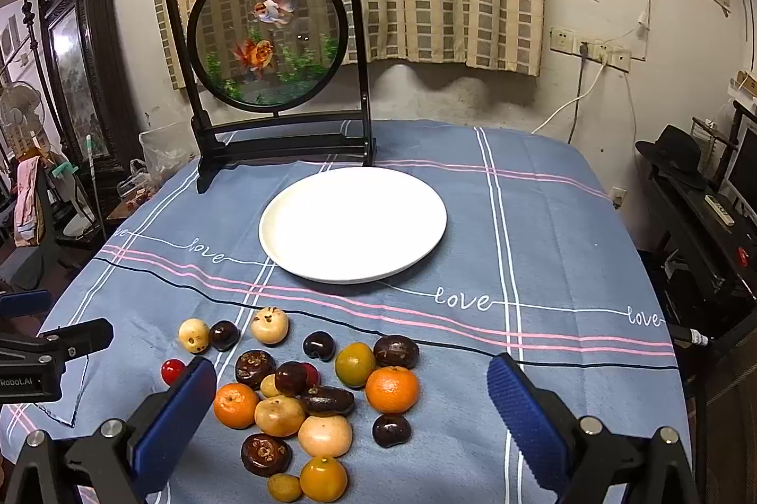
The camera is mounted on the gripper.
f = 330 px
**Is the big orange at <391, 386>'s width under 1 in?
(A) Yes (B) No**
(B)

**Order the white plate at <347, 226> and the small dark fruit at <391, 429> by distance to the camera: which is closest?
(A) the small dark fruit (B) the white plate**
(A)

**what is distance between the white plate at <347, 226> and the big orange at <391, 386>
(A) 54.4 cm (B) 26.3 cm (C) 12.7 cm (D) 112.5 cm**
(B)

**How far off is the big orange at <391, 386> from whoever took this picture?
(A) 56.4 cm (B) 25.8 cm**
(B)

